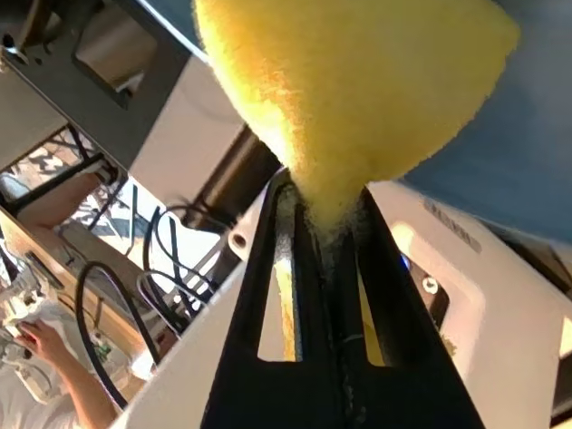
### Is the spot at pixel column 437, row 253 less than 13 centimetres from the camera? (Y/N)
N

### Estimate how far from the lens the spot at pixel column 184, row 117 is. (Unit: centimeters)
38.2

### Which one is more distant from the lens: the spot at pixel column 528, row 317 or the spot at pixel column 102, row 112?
spot at pixel column 102, row 112

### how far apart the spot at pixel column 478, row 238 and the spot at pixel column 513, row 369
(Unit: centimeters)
7.1

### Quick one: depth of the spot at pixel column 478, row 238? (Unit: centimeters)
32.3

